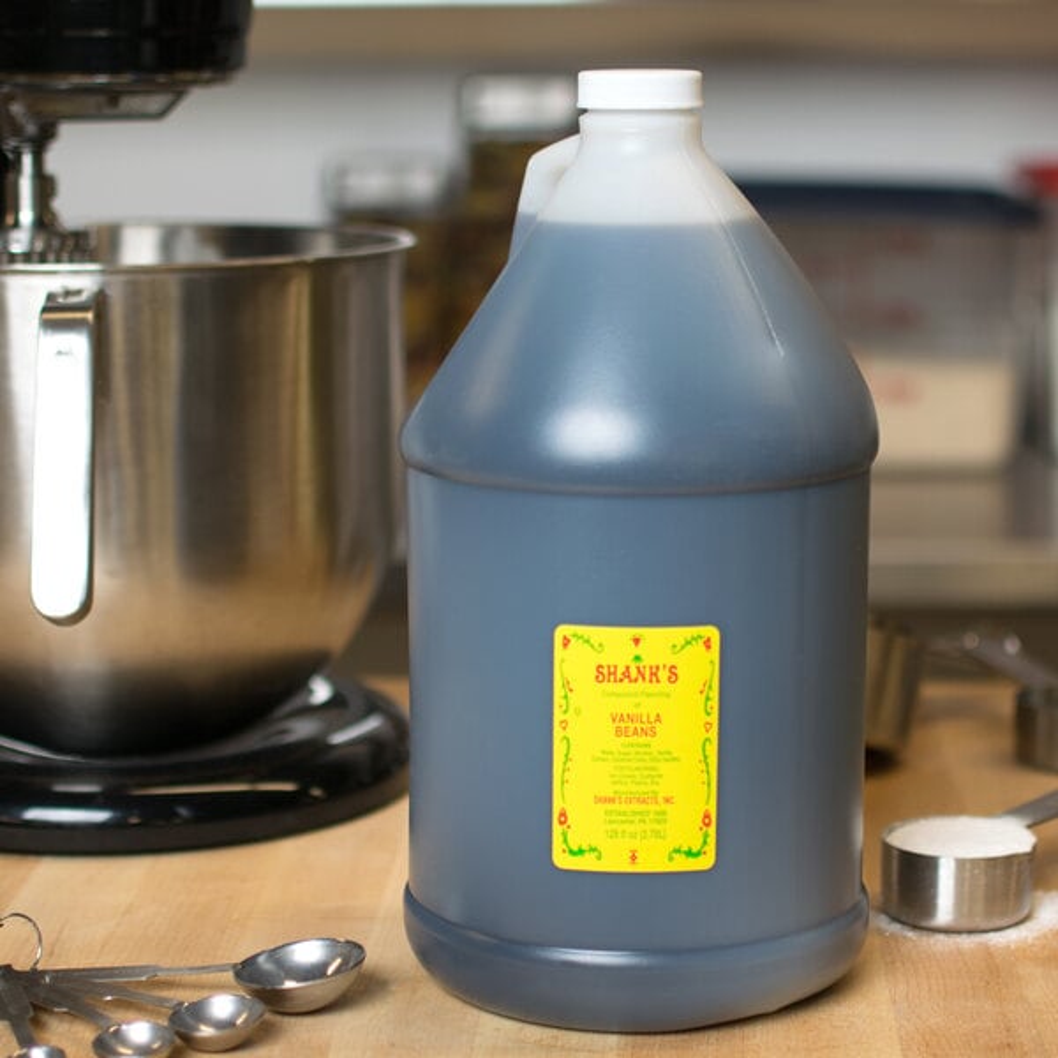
The image puts the white screw cap at a depth of 1.016 meters.
In the comparison between pixel (104, 36) and the plastic jug, the closer to the camera is the plastic jug.
In camera coordinates, the metal measuring spoon seen at (263, 972) has a depth of 1.055 meters.
